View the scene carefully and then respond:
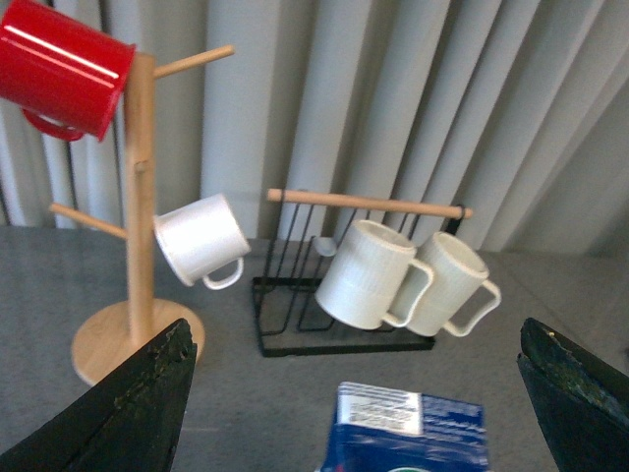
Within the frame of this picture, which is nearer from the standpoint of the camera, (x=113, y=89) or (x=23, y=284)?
(x=113, y=89)

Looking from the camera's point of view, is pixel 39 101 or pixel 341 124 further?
pixel 341 124

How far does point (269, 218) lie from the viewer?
24.99 inches

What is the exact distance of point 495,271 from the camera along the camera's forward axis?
725 millimetres

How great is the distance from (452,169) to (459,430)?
504 millimetres

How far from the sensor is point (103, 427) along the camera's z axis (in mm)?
64

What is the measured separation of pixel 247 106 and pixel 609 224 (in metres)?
0.822

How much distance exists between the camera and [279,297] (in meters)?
0.530

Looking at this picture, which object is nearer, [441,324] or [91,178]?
[441,324]

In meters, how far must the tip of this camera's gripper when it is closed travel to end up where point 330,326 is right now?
0.394

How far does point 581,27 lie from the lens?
1.727 ft

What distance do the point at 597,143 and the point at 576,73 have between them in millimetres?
186

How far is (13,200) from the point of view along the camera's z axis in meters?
0.522

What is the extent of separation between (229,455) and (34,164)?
17.58 inches

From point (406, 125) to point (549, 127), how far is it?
26.2cm

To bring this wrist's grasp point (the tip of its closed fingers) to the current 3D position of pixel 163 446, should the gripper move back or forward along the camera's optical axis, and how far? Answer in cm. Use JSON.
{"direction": "back", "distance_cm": 1.8}

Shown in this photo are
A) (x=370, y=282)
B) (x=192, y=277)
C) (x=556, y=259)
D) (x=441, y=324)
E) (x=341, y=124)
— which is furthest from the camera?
(x=556, y=259)

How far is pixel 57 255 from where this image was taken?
512 mm

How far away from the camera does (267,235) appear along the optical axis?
0.654 meters

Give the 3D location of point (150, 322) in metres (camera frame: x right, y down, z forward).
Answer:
(-0.166, 0.081, 0.395)

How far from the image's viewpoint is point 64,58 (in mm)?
240

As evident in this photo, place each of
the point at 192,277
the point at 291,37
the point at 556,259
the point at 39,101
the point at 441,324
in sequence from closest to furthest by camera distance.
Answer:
the point at 39,101
the point at 192,277
the point at 441,324
the point at 291,37
the point at 556,259

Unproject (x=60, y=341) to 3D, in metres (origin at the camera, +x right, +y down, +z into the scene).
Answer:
(-0.261, 0.102, 0.399)

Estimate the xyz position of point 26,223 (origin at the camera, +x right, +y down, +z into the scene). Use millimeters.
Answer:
(-404, -26, 545)

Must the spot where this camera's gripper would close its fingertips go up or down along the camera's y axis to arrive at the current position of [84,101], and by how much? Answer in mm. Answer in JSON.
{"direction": "up", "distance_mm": 112}

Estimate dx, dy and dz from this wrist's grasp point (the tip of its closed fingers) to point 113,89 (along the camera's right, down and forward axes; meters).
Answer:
(-0.139, -0.120, 0.150)

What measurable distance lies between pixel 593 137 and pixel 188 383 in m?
0.844
